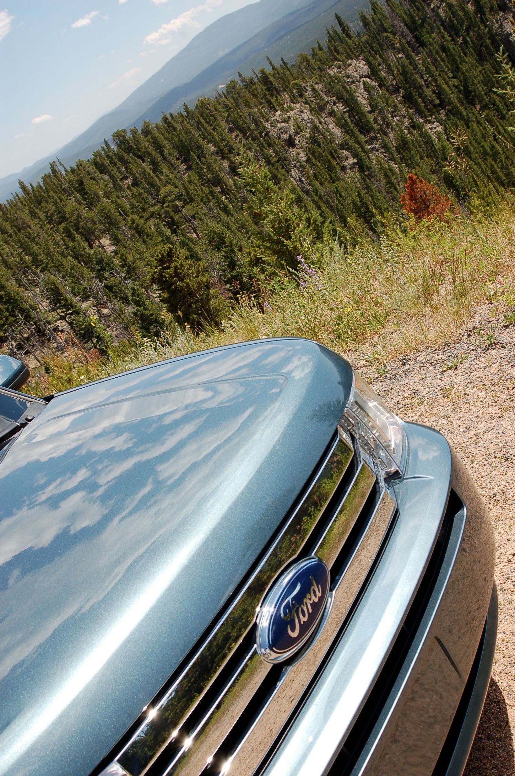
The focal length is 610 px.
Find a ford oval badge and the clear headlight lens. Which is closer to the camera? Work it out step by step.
Ford oval badge: at (293, 610), depth ≈ 98.5 cm
Clear headlight lens: at (375, 428), depth ≈ 135.1 cm
Compare the depths: 98.5 < 135.1
Closer to the camera: ford oval badge
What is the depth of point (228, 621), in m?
0.95
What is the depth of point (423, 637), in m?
1.07
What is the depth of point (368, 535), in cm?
117.0
